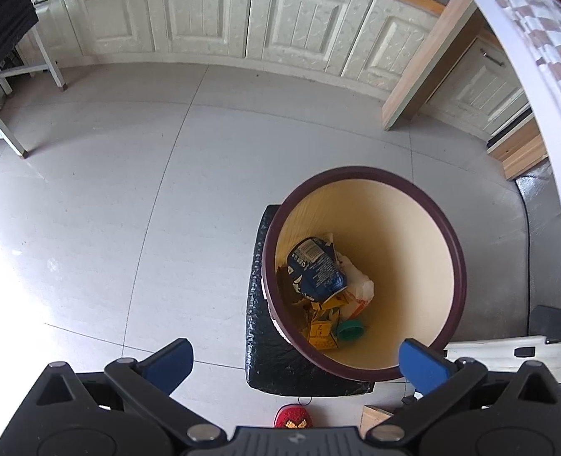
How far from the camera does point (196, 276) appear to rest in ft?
2.564

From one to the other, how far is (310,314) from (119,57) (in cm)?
118.7

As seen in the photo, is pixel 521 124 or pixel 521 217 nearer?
pixel 521 124

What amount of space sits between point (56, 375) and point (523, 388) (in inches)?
5.66

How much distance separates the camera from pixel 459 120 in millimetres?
1063

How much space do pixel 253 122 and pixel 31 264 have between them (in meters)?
0.832

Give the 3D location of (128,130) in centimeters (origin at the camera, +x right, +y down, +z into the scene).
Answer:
(-49.9, -33.6, 91.4)

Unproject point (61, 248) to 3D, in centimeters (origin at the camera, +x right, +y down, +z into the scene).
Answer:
(-64.7, 3.6, 75.7)

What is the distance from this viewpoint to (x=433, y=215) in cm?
36.0

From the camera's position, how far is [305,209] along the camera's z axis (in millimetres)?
387

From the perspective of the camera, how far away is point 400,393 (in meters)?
0.738

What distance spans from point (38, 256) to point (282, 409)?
0.837 metres

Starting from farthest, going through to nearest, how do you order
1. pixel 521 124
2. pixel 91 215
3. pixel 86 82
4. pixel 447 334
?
pixel 86 82 → pixel 521 124 → pixel 91 215 → pixel 447 334

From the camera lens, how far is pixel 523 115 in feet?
2.869

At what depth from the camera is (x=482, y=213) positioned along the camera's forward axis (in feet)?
3.244

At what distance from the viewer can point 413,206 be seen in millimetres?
375

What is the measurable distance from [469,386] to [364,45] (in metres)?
1.054

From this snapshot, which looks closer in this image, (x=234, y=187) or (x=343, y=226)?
(x=343, y=226)

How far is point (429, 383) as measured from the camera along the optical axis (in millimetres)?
101

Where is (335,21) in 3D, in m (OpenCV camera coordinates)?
(0.156, -0.648, 0.804)

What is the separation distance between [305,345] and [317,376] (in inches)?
10.51

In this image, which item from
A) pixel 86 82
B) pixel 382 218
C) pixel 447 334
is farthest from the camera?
pixel 86 82

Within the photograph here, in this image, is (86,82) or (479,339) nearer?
(479,339)
